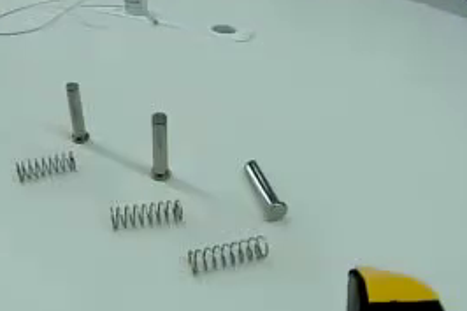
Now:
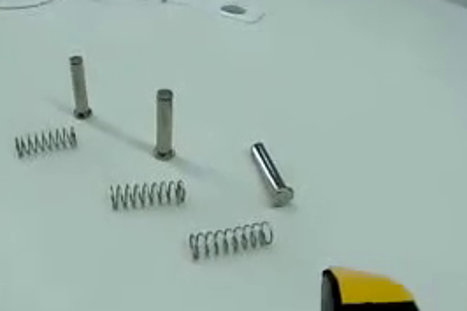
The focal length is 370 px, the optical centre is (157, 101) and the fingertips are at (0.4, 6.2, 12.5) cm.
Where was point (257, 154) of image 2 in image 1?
[250, 171]
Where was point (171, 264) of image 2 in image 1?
[170, 280]
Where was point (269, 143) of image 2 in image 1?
[262, 160]
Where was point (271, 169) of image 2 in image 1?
[264, 185]
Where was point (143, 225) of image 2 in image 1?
[142, 244]
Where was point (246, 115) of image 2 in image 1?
[239, 133]
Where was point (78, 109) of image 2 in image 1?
[75, 134]
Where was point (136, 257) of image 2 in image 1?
[136, 274]
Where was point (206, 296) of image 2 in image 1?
[205, 310]
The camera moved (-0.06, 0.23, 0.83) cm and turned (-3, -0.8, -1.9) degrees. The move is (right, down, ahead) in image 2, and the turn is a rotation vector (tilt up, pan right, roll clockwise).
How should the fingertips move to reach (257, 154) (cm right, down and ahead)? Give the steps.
Match in image 1: (250, 171)
Lens distortion: small
Corrected for the turn = (250, 171) rotated by (3, 0.8, 1.9) degrees = (253, 154)
Parallax in x = 253 - 257 = -4 px, too small to triangulate
Depth by eye ≈ 28.3 cm
Right of the camera ≈ 7.9 cm
Down from the camera ≈ 4.2 cm
Offset = (right, down, depth) - fingertips = (7.9, 4.2, 28.3) - (0.4, 6.2, 12.5) = (7.5, -2.0, 15.8) cm
Would closing now pinch that exact spot? no
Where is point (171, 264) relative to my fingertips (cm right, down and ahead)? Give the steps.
Match in image 1: (170, 280)
Lens distortion: too large to triangulate
Depth by eye ≈ 21.0 cm
Right of the camera ≈ 0.8 cm
Down from the camera ≈ 9.9 cm
Offset = (right, down, depth) - fingertips = (0.8, 9.9, 21.0) - (0.4, 6.2, 12.5) = (0.4, 3.7, 8.5) cm
Would closing now pinch that exact spot? no
